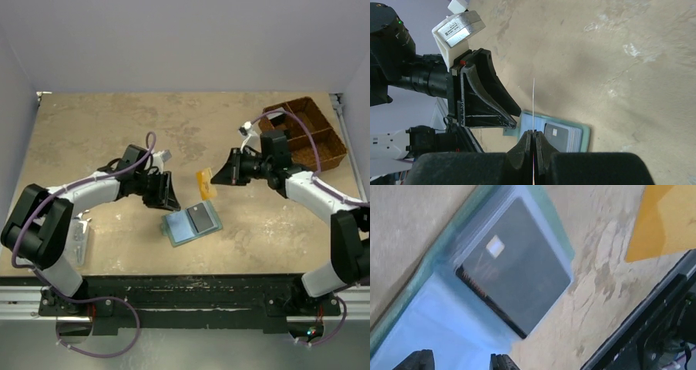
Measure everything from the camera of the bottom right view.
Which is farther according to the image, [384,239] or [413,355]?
[384,239]

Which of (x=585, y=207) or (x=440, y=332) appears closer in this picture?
(x=440, y=332)

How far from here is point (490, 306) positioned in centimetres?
20.1

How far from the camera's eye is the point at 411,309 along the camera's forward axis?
0.171 meters

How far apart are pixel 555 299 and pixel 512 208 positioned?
0.270 ft

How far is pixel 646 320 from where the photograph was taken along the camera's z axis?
44.2 cm

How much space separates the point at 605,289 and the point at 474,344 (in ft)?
0.567

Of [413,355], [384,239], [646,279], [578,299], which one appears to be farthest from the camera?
[646,279]

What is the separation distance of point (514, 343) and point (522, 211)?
0.363ft

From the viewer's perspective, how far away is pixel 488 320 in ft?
0.699

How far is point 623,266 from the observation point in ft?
1.190

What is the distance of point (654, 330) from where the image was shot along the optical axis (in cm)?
45.0

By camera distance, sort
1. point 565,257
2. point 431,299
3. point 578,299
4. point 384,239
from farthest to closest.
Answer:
point 578,299, point 565,257, point 431,299, point 384,239

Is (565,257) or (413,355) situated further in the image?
(565,257)

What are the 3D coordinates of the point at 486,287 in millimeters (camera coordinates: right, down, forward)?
(-27, 5, 192)

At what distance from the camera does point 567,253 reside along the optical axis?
263mm

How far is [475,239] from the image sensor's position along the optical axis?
0.582 feet

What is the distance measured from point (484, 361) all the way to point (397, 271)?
91 mm

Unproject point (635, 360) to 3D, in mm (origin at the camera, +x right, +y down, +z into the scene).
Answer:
(128, 105, 454)

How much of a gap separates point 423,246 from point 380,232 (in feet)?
0.084

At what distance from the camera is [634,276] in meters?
0.387

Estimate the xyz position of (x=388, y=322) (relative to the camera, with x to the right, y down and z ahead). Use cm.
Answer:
(-7.4, 2.3, 16.8)
